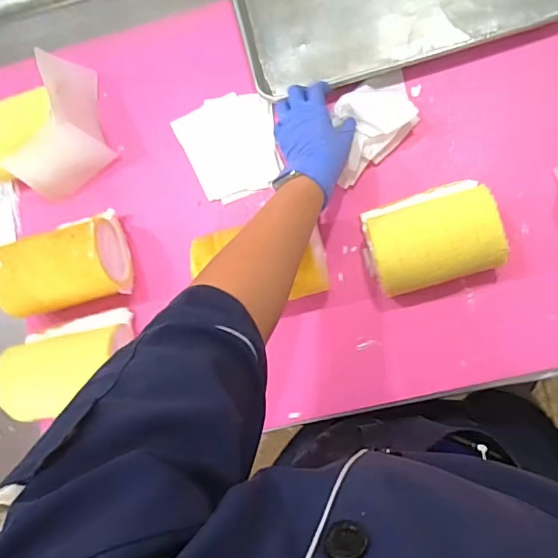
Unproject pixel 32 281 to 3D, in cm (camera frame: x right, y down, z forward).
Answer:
(-30.0, -0.1, 66.8)

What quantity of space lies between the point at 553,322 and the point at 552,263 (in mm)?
74

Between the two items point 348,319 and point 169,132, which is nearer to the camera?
point 348,319

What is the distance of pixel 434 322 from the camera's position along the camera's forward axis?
609 mm

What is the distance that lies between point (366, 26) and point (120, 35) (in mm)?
375

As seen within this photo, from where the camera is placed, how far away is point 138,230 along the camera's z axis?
0.718 meters

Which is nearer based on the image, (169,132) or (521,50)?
(521,50)

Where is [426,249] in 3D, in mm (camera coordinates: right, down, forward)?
(171, -35, 539)

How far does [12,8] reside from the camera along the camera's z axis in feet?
2.564

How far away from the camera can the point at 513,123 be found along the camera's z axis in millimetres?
584

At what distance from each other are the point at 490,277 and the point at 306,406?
0.287m

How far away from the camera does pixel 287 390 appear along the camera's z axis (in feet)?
2.116

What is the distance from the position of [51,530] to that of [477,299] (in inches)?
20.36

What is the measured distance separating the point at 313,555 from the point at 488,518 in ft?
0.308

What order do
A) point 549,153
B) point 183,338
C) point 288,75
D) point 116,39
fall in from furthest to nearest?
point 116,39, point 288,75, point 549,153, point 183,338

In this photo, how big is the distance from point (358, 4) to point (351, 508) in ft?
2.141

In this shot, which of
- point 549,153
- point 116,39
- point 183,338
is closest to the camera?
point 183,338

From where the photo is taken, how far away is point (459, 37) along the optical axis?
0.608 m

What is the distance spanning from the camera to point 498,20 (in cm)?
59.1

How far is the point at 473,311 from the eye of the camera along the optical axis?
598 millimetres

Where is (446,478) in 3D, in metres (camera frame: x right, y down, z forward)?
(0.098, 0.113, 0.278)

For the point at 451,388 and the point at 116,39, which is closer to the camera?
the point at 451,388

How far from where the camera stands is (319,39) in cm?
66.4
